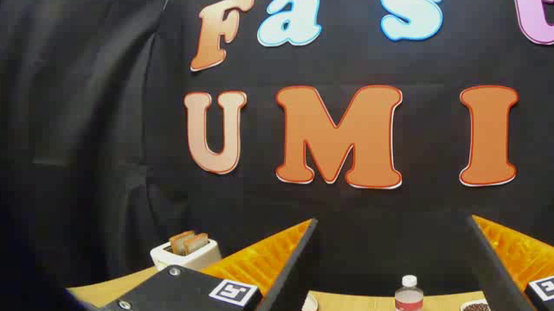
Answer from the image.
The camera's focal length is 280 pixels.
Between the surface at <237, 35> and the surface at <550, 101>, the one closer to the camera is the surface at <550, 101>.
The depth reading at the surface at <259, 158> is 31.6 inches.
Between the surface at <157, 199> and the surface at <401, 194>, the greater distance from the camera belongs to the surface at <157, 199>.
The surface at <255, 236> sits 32.9 inches from the camera.
